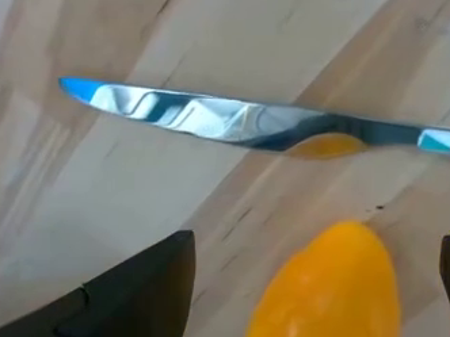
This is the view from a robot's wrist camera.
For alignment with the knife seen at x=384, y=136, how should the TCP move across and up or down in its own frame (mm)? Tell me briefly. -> Roughly 23 mm right and 19 mm up.
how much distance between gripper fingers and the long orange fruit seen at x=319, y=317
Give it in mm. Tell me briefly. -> 26 mm.
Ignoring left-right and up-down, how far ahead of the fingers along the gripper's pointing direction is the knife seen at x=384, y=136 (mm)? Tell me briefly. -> Approximately 38 mm.
